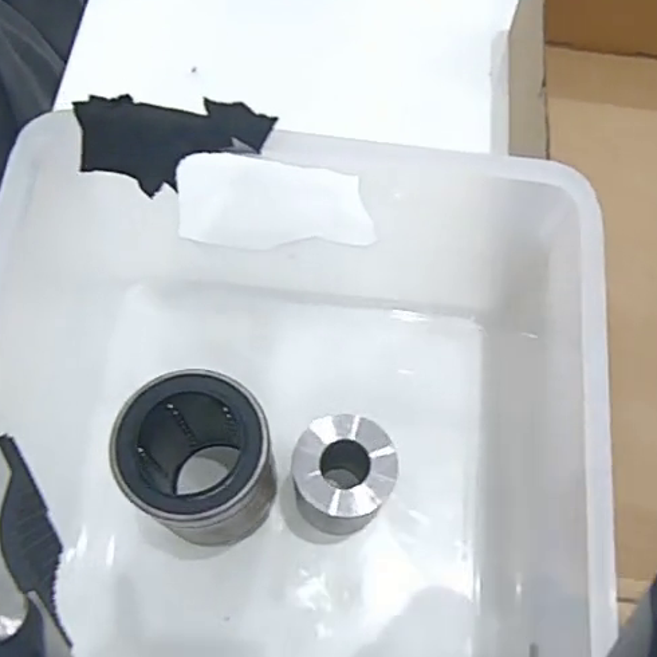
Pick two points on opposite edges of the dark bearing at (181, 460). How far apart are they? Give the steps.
True size ≈ 5.0 cm
Opposite edges: (113, 470), (270, 449)
Apparent size = √((270 − 113)² + (470 − 449)²) = 158 px
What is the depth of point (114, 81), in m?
0.34
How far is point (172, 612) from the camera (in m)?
0.26
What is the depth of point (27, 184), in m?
0.20
